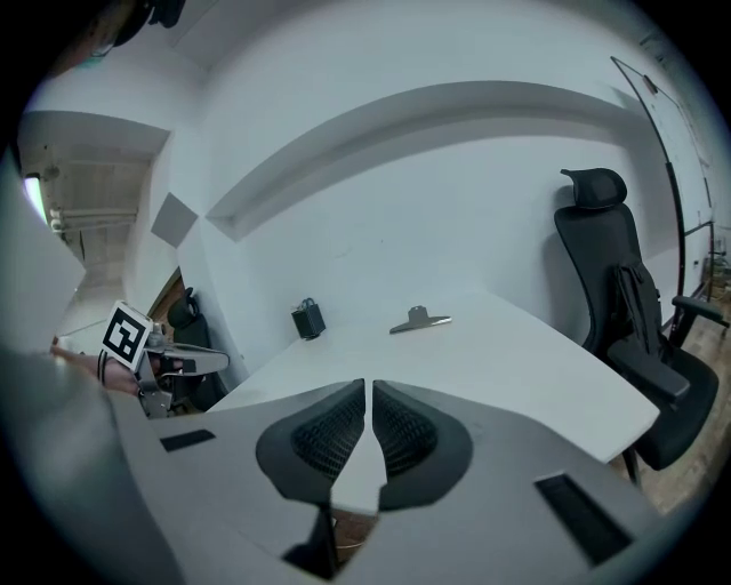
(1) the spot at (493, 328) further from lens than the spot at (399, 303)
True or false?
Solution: false
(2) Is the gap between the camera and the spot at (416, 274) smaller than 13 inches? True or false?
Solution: false
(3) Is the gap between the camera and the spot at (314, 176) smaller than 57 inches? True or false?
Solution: true
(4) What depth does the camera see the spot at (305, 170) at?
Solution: 27.4 inches
